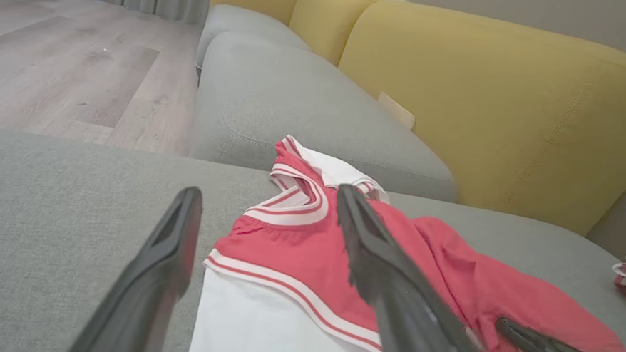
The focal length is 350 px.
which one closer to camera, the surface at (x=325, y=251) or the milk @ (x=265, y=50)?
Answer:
The camera can't see the milk from here.
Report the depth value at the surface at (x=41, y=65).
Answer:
1.34 m
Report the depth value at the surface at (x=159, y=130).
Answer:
1.21 m
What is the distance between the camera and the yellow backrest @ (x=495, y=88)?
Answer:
0.83 m
